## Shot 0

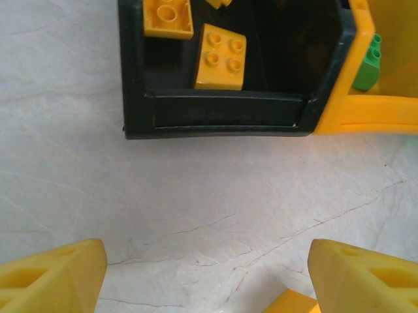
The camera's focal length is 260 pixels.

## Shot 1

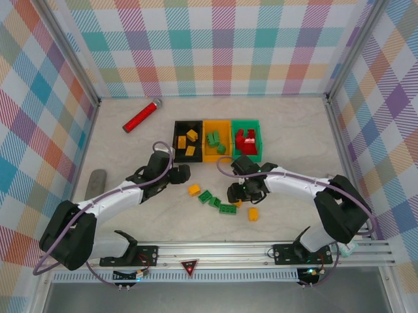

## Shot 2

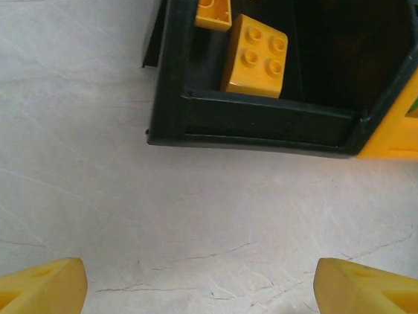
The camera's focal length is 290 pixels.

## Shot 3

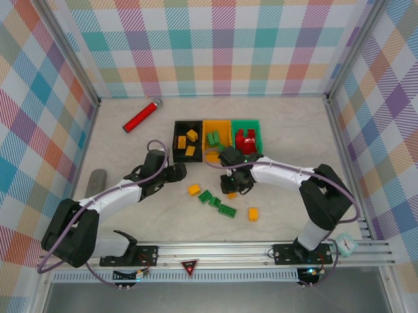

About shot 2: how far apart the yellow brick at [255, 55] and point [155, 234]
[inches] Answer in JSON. {"value_in": 4.5}
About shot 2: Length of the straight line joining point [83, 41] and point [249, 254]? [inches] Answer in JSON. {"value_in": 5.9}
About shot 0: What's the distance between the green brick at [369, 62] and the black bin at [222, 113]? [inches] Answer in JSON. {"value_in": 5.6}
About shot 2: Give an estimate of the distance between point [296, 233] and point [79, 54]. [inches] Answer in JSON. {"value_in": 6.4}
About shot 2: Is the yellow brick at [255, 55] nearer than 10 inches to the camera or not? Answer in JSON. {"value": true}
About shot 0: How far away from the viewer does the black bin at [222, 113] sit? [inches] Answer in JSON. {"value_in": 5.8}
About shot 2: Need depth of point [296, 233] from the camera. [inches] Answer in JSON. {"value_in": 7.1}
